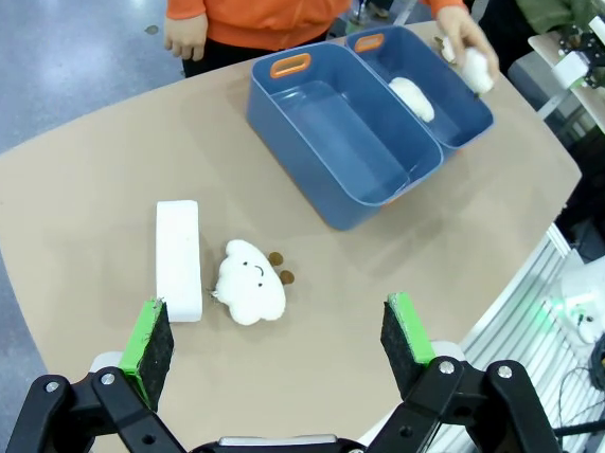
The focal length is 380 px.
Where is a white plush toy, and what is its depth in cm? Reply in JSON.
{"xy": [249, 286], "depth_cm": 43.6}
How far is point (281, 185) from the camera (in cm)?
56.0
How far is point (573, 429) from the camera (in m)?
0.493
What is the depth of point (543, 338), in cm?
71.7
